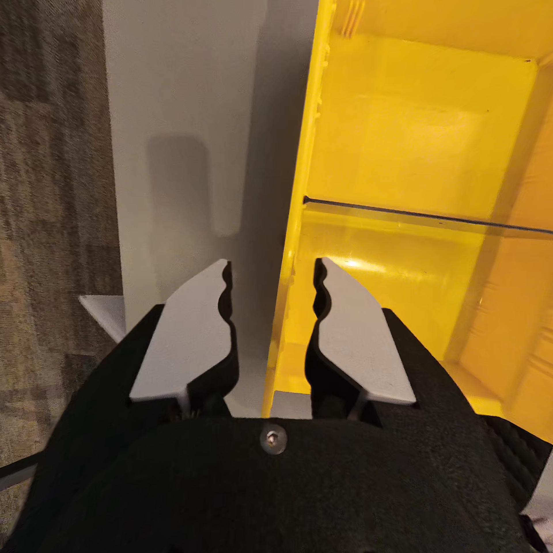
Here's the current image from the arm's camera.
1. How far are the point at <506, 480> and the point at <76, 373> from each other? [mm] Use a full sentence.
In the real scene, the point at <506, 480> and the point at <76, 373> are separated by 1462 mm, point to point.
2. Tell me which of the point at <514, 345> and the point at <76, 373> is more distant from the lens. Use a full sentence.
Checking the point at <514, 345> against the point at <76, 373>, the farther from the camera turns out to be the point at <76, 373>.
3. How far is the point at <514, 345> to the point at <44, 72>? [mm] Use a full sentence.
The Euclidean distance from the point at <514, 345> to the point at <44, 72> measures 1424 mm.
